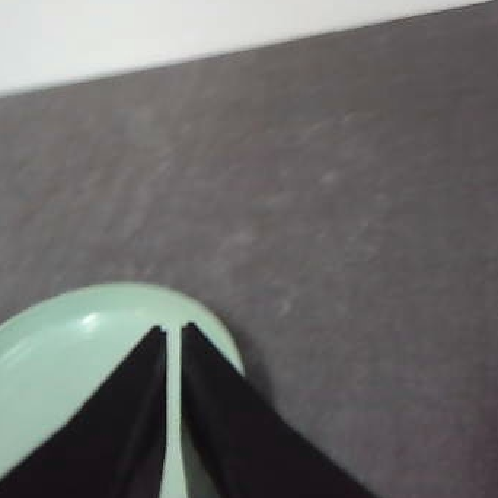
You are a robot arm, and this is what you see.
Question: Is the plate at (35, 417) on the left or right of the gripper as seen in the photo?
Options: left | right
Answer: left

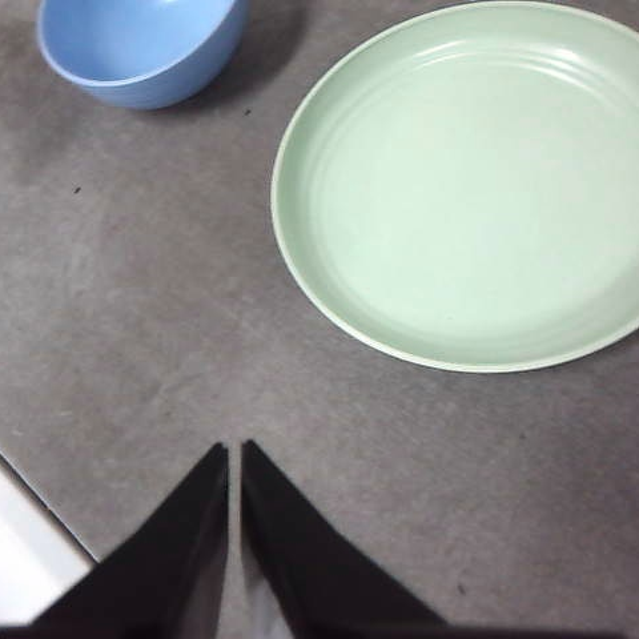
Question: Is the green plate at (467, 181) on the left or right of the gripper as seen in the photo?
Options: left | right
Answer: right

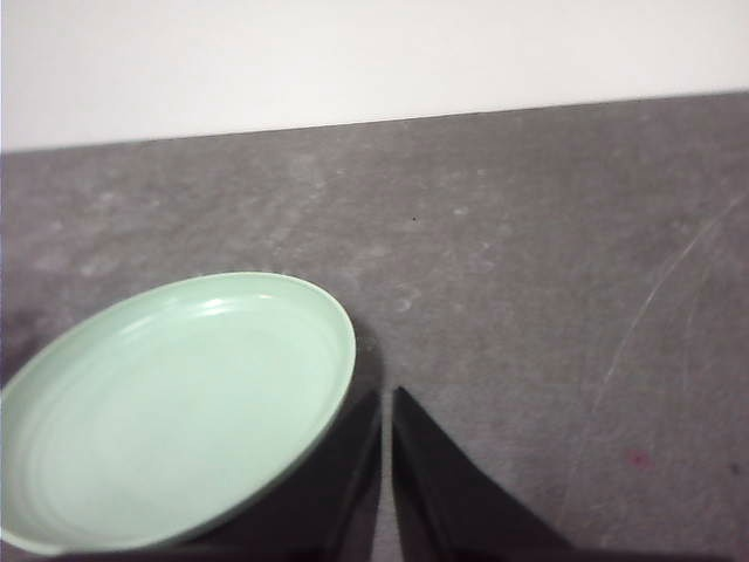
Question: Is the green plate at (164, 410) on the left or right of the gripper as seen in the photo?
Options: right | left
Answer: left

